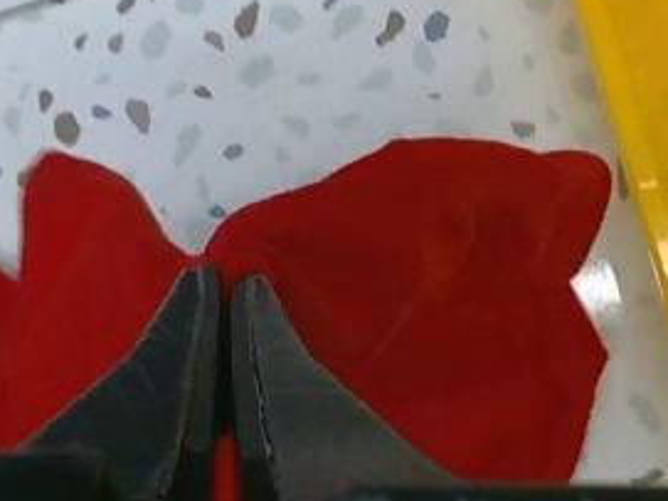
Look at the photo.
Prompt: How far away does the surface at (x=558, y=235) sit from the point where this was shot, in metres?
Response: 0.437 m

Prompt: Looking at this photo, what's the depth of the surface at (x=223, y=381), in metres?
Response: 0.106 m

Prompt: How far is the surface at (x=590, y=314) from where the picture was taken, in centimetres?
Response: 45.4 cm

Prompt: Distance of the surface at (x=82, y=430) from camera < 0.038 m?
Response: no

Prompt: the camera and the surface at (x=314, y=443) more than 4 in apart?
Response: no

